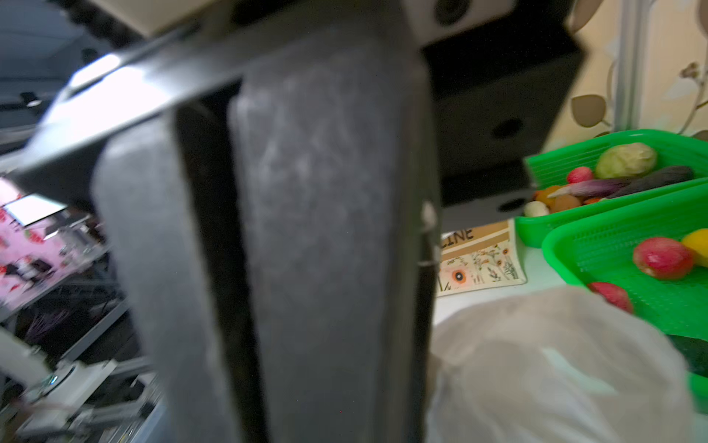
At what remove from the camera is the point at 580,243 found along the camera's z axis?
0.43m

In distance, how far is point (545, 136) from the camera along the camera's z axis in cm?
6.5

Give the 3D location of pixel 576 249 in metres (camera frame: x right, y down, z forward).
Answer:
(0.371, 0.056, 0.432)

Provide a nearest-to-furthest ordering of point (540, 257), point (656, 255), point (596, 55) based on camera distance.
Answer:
point (656, 255)
point (540, 257)
point (596, 55)

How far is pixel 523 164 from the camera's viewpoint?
2.73 inches

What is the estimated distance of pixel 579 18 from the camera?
54.5 cm

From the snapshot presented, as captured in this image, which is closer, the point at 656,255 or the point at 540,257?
the point at 656,255

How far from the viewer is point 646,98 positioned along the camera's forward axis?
21.96 inches

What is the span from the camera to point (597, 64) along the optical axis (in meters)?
0.58

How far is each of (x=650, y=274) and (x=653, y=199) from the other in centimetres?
11.5

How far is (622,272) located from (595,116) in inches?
16.12

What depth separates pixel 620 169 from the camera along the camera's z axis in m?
0.54

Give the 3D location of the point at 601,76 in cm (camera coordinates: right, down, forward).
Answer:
(56.5, -30.9, 58.8)

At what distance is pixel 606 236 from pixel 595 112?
379mm

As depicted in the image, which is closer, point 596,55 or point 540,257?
point 540,257

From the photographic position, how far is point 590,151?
62.2cm

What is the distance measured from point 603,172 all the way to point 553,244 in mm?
311

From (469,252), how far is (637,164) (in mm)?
405

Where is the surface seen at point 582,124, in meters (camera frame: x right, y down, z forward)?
(0.561, -0.216, 0.636)

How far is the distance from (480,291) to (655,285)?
0.25 m

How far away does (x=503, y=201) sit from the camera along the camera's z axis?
7.1 cm

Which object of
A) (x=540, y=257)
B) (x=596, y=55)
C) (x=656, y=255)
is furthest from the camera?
(x=596, y=55)
